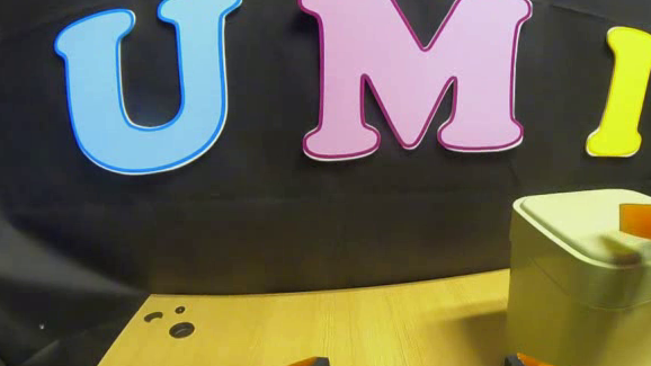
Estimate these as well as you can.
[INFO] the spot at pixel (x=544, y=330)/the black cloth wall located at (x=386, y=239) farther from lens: black cloth wall located at (x=386, y=239)
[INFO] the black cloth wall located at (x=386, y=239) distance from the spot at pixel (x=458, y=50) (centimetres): 36.3
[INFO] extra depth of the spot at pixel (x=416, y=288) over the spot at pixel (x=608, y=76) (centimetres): 18.4
